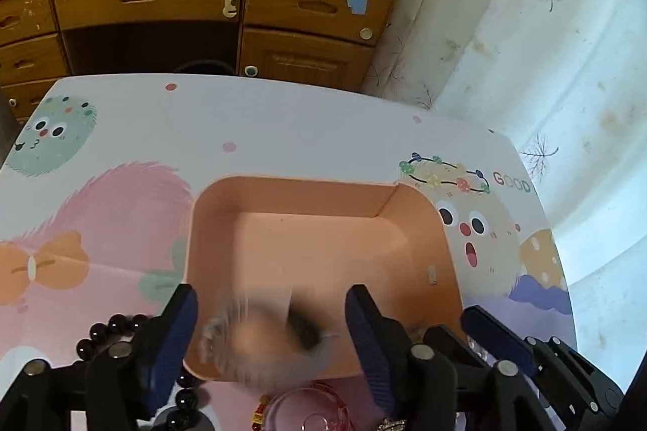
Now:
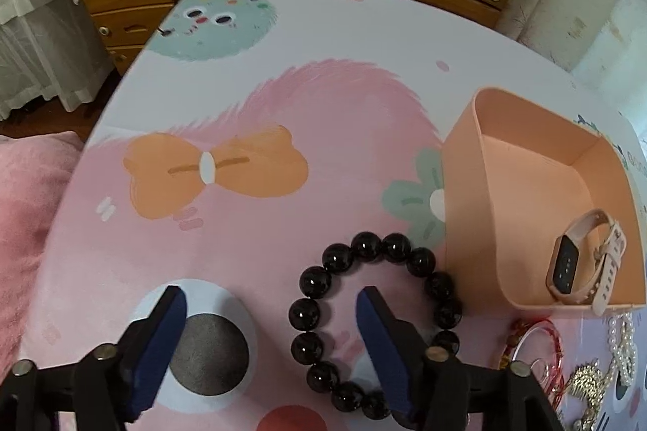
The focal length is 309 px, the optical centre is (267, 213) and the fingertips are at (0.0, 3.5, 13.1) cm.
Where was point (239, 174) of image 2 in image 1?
[48, 273]
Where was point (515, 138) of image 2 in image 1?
[287, 208]
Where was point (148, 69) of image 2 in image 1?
[4, 184]
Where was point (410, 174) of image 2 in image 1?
[165, 262]
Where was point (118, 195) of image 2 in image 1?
out of view
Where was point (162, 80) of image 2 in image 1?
[11, 194]
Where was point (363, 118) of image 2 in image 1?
[135, 218]
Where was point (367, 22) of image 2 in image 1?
[172, 114]
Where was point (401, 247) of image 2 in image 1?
[139, 325]
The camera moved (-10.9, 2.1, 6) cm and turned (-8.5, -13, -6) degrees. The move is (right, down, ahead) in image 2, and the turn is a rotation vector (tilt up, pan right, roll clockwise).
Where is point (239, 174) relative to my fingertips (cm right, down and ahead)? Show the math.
Same point in image 1: (48, 273)
Lens distortion: too large to triangulate
Depth by eye ≈ 17.0 cm
Right of the camera = (x − centre x) × depth ÷ focal length = (239 − 267) × 17.0 ÷ 309 = -1.5 cm
Down from the camera = (y − centre y) × depth ÷ focal length = (174 − 213) × 17.0 ÷ 309 = -2.1 cm
Offset = (right, down, depth) − fingertips = (-1.5, -2.1, 17.0) − (0.0, 3.5, 13.1) = (-1.5, -5.6, 3.9) cm
Between the fingers? no
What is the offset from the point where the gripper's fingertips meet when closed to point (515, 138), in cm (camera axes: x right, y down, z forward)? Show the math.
Same point in image 1: (287, 208)
Lens distortion: too large to triangulate
Depth by eye ≈ 16.3 cm
Right of the camera ≈ 17.7 cm
Down from the camera ≈ -5.4 cm
Offset = (right, down, depth) − fingertips = (17.7, -5.4, 16.3) − (0.0, 3.5, 13.1) = (17.7, -8.9, 3.2) cm
Between the fingers? no
